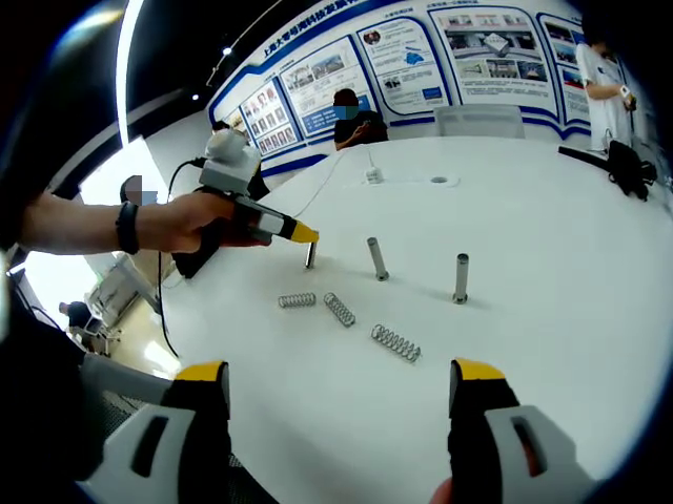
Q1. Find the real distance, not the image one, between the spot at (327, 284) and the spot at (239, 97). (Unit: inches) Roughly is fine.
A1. 158 in

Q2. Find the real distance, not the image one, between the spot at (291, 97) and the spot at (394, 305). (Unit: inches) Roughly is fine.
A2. 121 in

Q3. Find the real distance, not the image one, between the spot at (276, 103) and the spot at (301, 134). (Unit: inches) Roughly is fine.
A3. 26 in

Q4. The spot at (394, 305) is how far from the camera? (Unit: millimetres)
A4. 235 mm

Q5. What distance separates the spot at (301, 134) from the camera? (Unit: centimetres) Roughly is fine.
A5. 265 cm

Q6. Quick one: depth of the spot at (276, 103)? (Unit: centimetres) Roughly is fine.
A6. 245 cm

